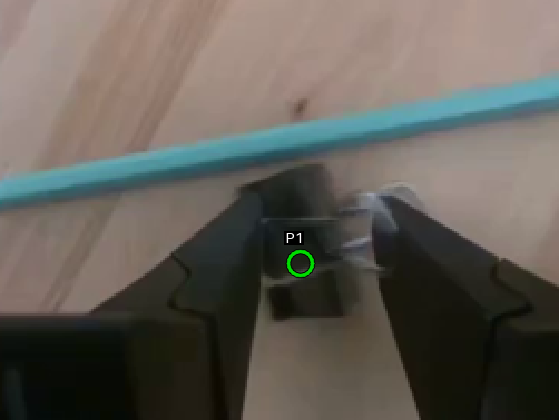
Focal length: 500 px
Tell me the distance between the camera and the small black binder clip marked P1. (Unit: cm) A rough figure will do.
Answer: Approximately 11 cm.
